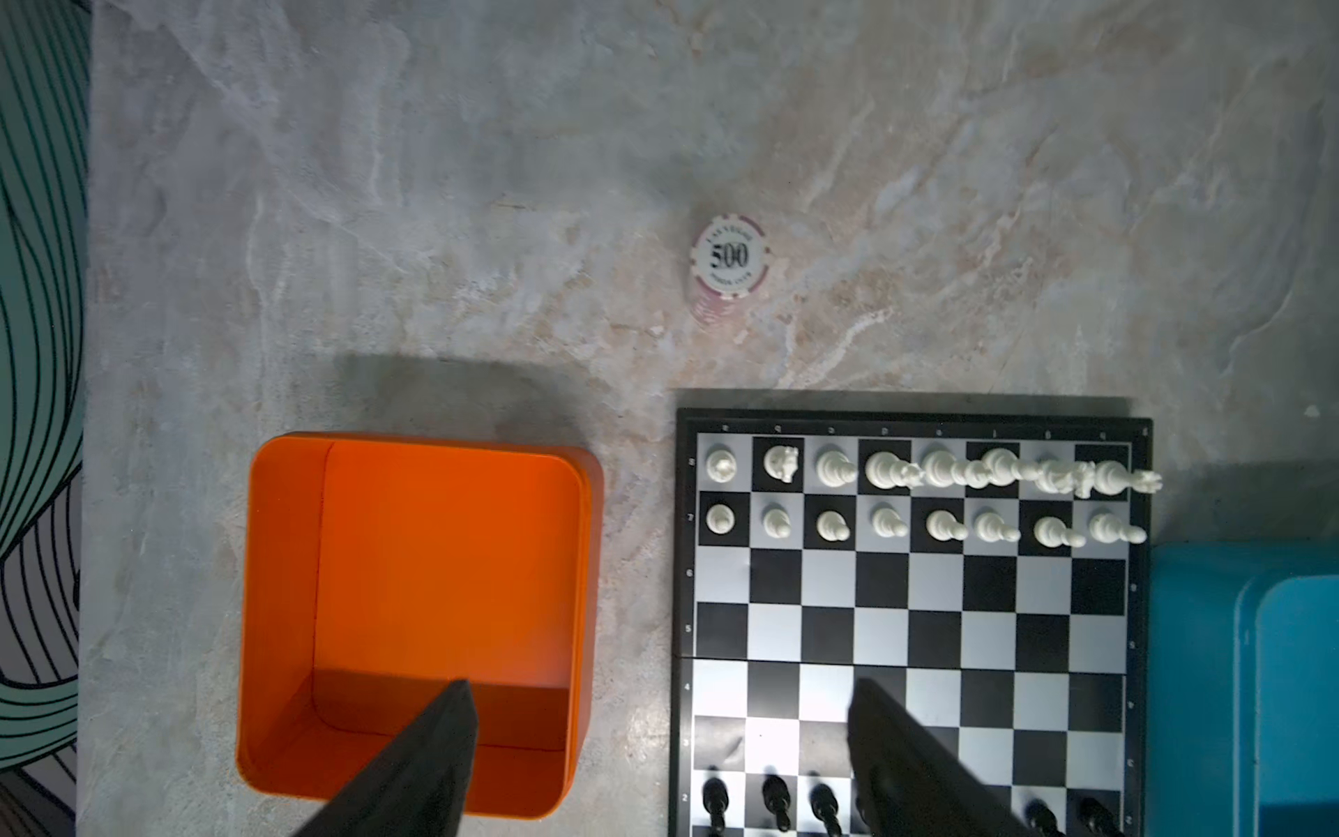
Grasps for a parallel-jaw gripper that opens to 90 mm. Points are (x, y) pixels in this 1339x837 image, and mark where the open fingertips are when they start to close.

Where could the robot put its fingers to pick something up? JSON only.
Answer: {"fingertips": [[971, 502], [1006, 555]]}

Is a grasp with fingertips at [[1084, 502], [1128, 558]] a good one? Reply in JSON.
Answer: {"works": true}

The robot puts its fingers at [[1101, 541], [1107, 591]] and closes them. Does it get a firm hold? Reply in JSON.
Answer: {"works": false, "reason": "finger_hits_object"}

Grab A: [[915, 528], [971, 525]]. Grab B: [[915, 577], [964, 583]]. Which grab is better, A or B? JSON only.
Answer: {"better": "A", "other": "misses"}

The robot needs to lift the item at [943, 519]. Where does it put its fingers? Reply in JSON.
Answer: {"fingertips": [[913, 526], [973, 524]]}

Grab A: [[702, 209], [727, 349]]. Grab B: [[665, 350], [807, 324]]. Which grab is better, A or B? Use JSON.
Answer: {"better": "A", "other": "slips"}

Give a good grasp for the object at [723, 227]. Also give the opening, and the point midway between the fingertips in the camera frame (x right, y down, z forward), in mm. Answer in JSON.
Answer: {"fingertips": [[674, 259], [776, 294]], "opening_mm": 60, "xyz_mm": [36, -81, 265]}

